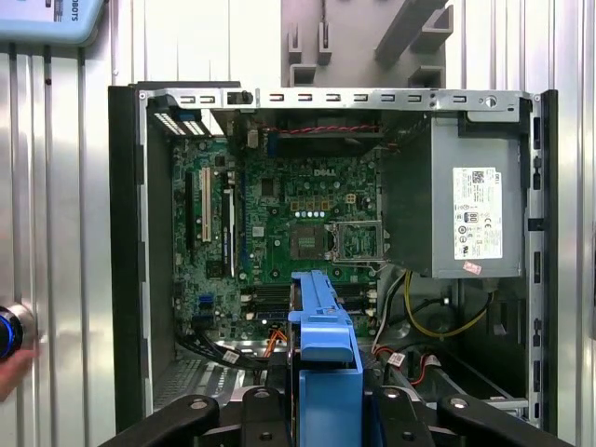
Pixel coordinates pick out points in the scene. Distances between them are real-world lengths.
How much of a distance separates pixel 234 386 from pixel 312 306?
0.231 meters

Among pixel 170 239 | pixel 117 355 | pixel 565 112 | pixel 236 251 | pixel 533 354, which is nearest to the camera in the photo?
pixel 117 355

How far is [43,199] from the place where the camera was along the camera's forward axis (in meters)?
0.448

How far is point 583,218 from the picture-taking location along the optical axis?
1.593 ft

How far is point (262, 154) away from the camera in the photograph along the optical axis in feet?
1.452

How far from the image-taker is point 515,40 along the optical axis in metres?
0.479

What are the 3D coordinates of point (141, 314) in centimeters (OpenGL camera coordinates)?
(-12.1, -6.8, -28.8)

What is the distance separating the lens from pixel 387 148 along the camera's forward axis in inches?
16.48

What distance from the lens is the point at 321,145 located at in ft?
1.125

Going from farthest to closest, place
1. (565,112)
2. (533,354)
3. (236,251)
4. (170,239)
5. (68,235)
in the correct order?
(565,112)
(68,235)
(170,239)
(236,251)
(533,354)

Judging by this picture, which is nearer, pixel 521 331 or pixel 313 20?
pixel 521 331

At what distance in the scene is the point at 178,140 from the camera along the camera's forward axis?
0.436 m

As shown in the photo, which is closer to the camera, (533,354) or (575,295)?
(533,354)

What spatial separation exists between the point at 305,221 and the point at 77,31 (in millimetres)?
338

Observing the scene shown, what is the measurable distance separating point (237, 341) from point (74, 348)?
204 mm

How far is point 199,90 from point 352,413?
0.820 ft

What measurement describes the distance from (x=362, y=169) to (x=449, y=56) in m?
0.193

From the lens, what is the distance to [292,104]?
0.943 ft

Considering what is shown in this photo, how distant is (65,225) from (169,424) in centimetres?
43.5

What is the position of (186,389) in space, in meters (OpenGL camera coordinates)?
(-0.104, -0.155, -0.351)

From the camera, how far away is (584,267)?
486 mm

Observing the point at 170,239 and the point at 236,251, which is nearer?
the point at 236,251

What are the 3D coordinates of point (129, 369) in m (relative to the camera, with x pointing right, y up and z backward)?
(-0.128, -0.109, -0.283)
